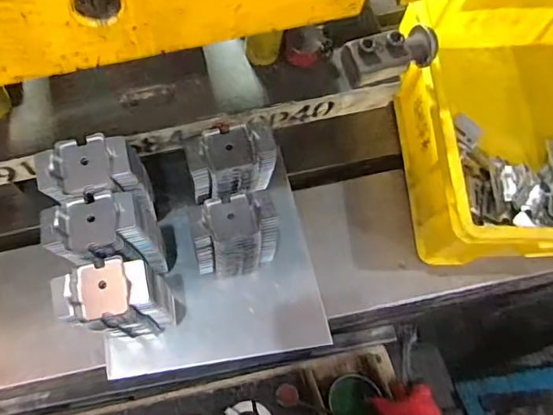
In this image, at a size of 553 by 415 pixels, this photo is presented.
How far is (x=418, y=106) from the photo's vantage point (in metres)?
0.666

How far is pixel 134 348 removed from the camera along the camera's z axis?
58.0cm

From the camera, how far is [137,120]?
21.64 inches

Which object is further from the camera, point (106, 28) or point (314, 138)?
point (314, 138)

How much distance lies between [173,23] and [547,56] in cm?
68.9

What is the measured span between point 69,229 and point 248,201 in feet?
0.625

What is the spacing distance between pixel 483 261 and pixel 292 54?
355mm

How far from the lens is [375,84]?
589mm

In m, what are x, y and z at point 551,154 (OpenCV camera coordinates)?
(0.343, -0.066, 0.719)

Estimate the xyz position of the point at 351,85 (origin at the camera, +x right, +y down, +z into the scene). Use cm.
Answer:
(7.8, -13.4, 58.5)

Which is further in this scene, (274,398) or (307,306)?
(274,398)

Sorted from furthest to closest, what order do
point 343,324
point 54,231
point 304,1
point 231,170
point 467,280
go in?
point 343,324 > point 467,280 > point 231,170 > point 54,231 > point 304,1

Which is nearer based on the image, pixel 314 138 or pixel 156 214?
pixel 156 214

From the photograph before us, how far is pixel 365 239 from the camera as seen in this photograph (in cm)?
66.5

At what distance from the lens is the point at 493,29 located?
0.757 m

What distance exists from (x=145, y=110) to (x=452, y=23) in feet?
1.468

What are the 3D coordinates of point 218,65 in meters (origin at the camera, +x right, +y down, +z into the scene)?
(-0.069, -0.161, 0.576)

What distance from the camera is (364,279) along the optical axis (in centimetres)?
64.2

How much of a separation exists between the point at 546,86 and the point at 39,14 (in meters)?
0.741

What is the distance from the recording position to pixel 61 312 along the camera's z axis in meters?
0.427

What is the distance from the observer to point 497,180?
2.152 feet

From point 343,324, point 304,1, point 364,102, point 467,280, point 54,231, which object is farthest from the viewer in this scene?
point 343,324

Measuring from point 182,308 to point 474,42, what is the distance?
1.807 ft
